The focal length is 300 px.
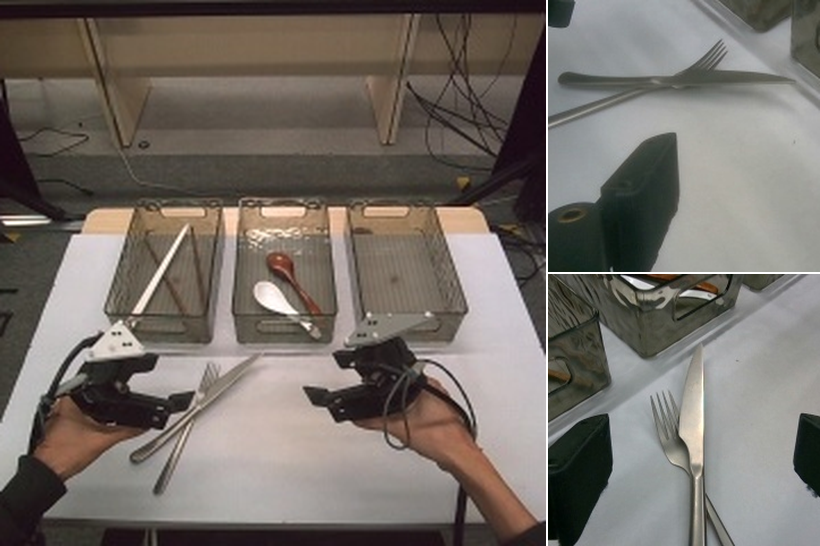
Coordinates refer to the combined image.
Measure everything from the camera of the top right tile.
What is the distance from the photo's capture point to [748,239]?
0.199 meters

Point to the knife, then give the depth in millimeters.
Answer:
(723, 79), 255 millimeters

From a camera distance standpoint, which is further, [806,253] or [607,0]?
[607,0]

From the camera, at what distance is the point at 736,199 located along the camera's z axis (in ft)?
0.708

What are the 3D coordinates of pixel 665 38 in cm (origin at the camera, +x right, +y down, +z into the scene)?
(-1.7, -10.4, 32.6)

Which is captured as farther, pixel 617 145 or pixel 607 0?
pixel 607 0

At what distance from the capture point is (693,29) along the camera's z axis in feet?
1.060

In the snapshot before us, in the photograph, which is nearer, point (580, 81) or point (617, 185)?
point (617, 185)

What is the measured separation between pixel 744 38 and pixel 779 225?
0.626 feet

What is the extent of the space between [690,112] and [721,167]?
0.062 meters

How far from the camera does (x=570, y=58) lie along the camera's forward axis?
343mm

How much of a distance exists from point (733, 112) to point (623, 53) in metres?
0.144

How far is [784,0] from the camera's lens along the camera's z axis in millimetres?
277

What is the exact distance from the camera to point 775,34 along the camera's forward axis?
292 mm

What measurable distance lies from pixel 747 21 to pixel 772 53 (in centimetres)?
4.9

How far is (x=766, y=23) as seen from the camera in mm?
290

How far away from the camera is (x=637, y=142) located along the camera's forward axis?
0.265 m

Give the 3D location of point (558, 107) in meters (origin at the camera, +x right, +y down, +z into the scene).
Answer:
(-0.116, -0.028, 0.309)
